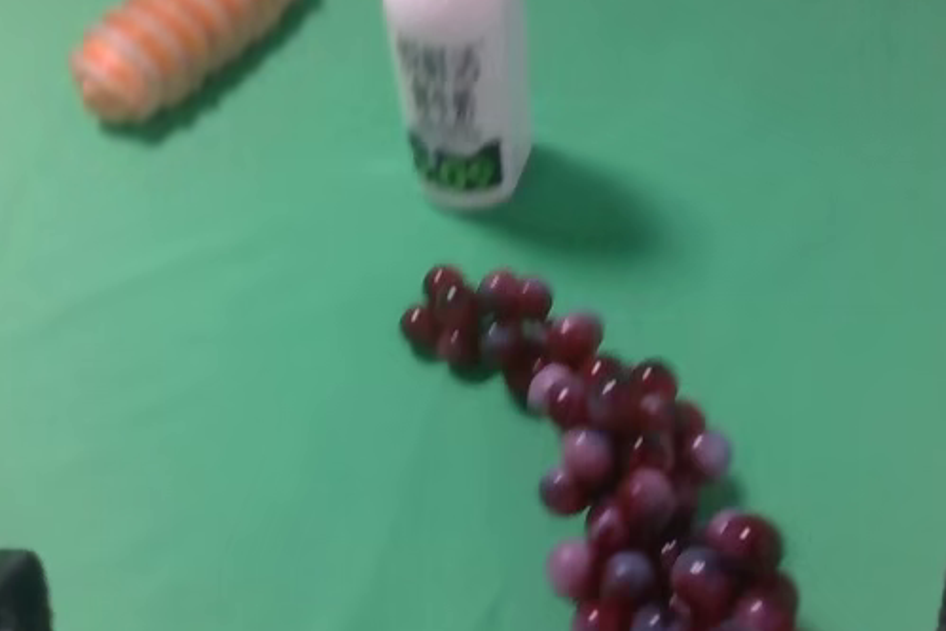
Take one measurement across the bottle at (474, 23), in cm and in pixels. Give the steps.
Physical span ≈ 5.5 cm
Edges: (390, 32), (524, 19)
Span in pixels = √((524 − 390)² + (32 − 19)²) = 135 px
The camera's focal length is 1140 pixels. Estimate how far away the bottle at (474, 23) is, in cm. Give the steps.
Distance from the camera = focal length × physical span ÷ span in pixels = 1140 × 5.5 ÷ 135 = 46.4 cm
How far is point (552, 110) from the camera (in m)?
0.560
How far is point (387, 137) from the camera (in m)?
0.555
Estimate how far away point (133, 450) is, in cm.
45.8
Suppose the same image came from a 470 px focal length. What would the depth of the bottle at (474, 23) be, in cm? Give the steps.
Distance from the camera = focal length × physical span ÷ span in pixels = 470 × 5.5 ÷ 135 = 19.1 cm
